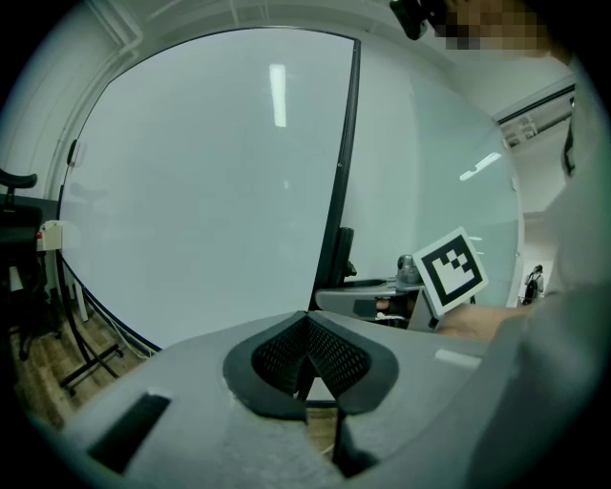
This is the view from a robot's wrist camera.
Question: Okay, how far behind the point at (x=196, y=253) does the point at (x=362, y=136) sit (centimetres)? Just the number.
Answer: 39.3

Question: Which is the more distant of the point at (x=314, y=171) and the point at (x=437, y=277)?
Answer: point at (x=314, y=171)

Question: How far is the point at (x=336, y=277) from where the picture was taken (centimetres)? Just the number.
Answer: 19.2

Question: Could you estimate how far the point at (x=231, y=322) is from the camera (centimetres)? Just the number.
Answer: 20.4

